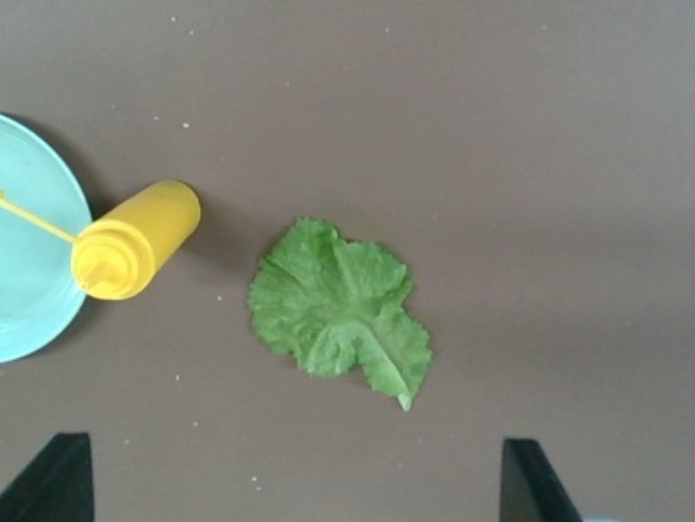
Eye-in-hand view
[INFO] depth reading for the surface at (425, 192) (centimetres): 53
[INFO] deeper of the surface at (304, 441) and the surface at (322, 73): surface at (304, 441)
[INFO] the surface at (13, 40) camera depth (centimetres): 50
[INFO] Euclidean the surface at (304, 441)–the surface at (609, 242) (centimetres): 29
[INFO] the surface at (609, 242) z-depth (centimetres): 53
